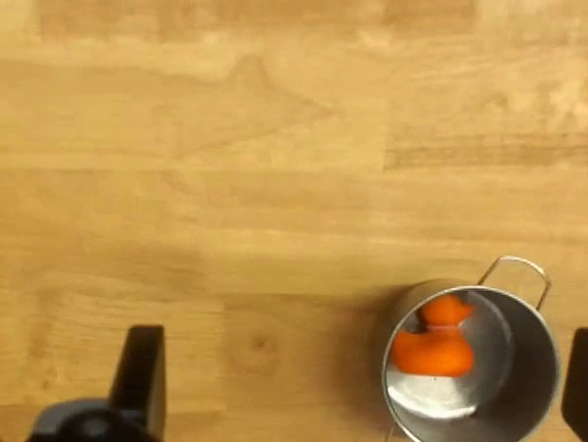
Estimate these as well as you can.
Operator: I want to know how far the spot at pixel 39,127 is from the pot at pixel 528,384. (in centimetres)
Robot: ~33.8 cm
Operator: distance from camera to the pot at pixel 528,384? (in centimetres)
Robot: Roughly 45.4 cm.
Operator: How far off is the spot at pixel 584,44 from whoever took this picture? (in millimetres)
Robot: Roughly 476 mm.
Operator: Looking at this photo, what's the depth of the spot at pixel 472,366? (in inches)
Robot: 18.5 in.
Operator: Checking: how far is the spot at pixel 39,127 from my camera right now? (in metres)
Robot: Roughly 0.469 m from the viewpoint.
